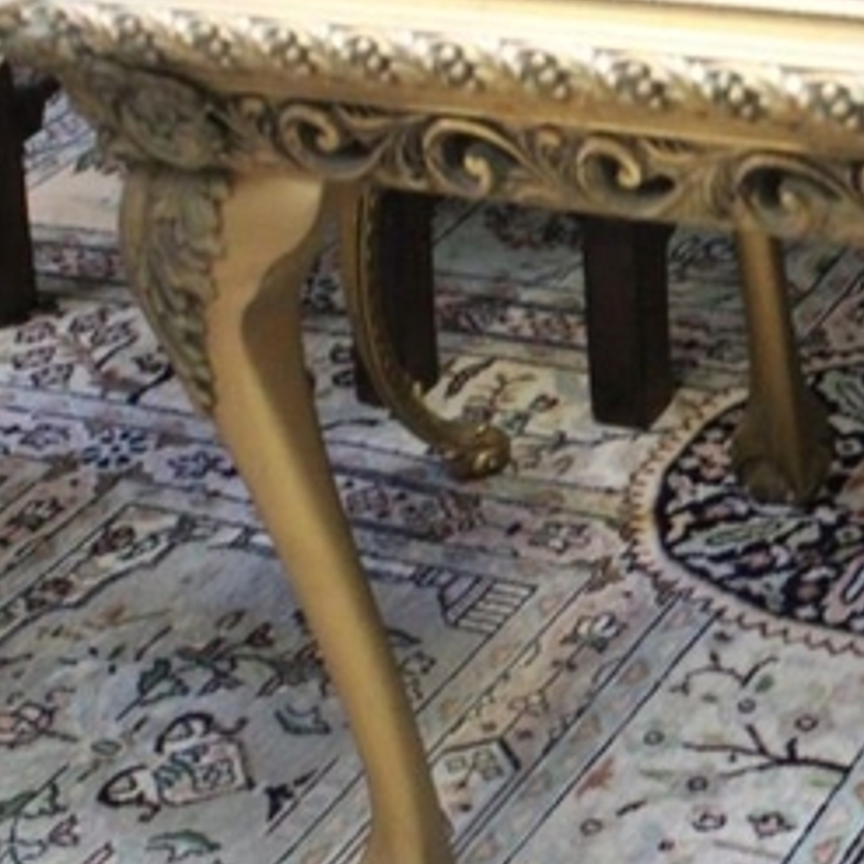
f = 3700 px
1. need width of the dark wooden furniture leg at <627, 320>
0.04 m.
